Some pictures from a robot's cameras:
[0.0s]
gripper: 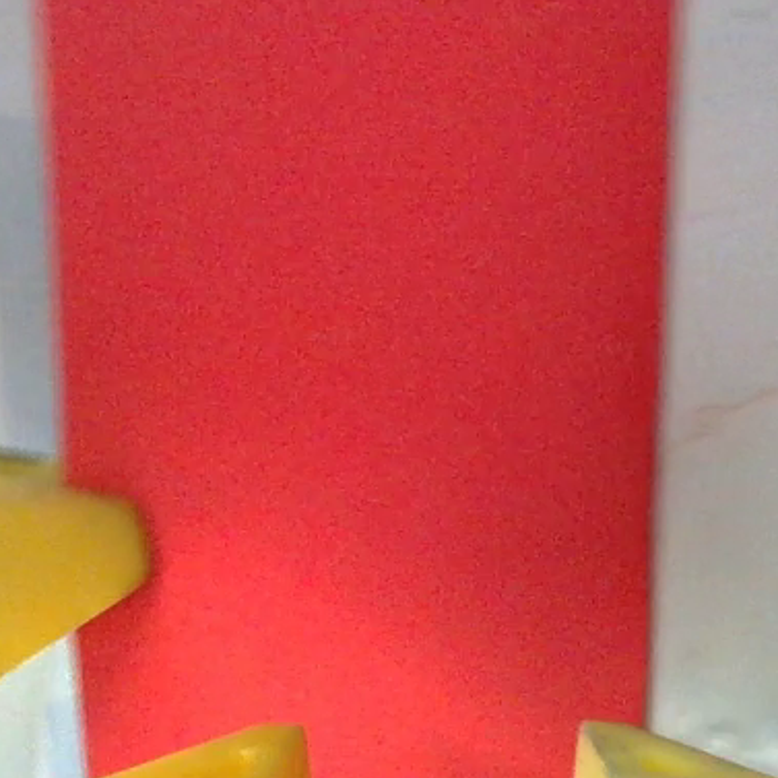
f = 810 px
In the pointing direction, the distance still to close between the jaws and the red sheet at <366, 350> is 5.3 centimeters.
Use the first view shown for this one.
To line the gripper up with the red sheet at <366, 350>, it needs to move 1.2 centimeters left.
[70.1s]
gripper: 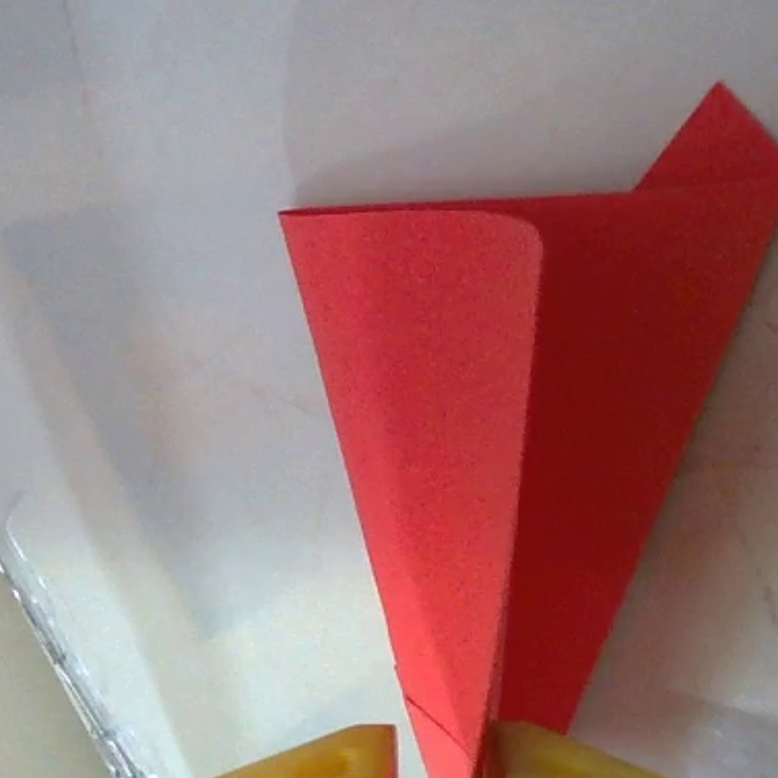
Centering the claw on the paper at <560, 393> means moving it 1.3 centimeters right and 4.0 centimeters up.
